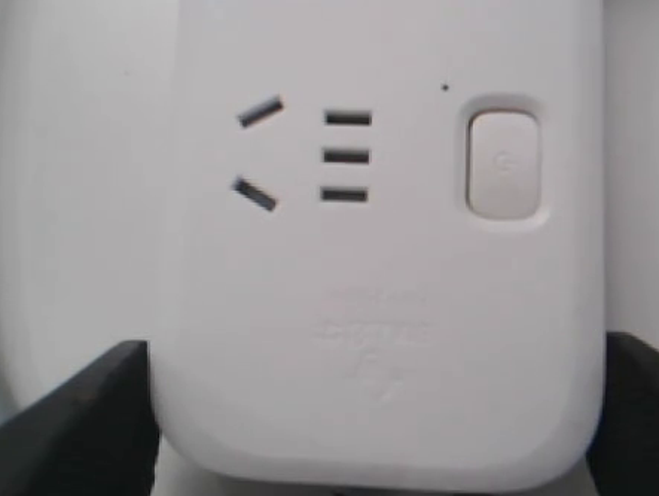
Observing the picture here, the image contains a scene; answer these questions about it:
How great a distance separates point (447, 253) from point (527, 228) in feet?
0.042

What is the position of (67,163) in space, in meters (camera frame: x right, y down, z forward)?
(-0.051, -0.017, 0.147)

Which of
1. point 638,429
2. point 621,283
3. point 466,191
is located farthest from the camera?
point 621,283

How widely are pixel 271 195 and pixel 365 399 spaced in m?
0.034

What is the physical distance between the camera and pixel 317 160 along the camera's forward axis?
114 millimetres

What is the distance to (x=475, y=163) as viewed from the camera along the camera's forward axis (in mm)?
112

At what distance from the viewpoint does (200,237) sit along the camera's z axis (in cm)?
11.4

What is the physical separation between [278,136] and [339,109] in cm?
1.0

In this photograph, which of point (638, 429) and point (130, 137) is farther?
point (130, 137)

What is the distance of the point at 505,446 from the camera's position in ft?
0.345

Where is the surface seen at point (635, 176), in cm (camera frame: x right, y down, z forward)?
(5.9, -1.4, 13.8)

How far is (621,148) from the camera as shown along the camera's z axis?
0.456 feet

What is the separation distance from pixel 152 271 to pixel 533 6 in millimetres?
84

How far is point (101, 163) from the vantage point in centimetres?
14.7

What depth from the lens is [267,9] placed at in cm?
11.8

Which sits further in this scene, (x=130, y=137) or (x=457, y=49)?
(x=130, y=137)

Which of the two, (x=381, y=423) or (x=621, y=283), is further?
(x=621, y=283)

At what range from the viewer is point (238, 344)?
4.34 inches

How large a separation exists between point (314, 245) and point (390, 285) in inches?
0.52

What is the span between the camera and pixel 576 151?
0.365 ft

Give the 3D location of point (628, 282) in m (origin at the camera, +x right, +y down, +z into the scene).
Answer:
(0.056, 0.006, 0.136)

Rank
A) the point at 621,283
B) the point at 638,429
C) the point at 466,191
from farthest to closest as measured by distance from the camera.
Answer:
the point at 621,283 > the point at 466,191 > the point at 638,429

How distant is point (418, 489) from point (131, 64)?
0.098m
